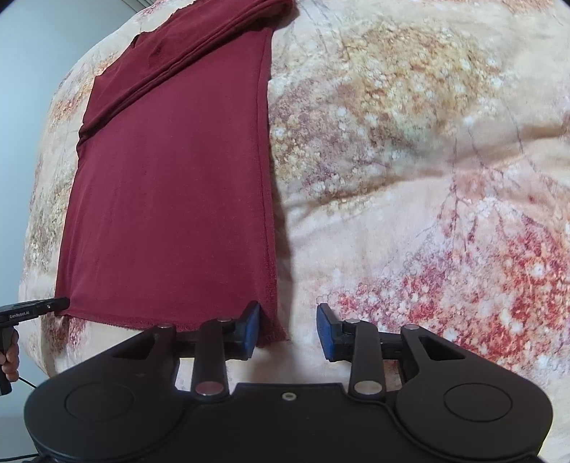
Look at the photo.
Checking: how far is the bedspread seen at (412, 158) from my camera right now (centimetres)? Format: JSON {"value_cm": 17.9}
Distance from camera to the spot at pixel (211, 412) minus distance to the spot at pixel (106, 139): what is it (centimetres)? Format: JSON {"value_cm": -29.8}
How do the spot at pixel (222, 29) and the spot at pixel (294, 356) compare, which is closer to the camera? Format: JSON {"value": "spot at pixel (294, 356)"}
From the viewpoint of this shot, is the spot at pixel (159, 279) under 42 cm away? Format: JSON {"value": true}
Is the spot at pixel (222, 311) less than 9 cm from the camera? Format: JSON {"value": false}
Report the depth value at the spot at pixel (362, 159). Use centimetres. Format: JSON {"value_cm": 18.8}
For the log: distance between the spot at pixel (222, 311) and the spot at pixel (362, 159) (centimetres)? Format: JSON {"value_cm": 14.7}
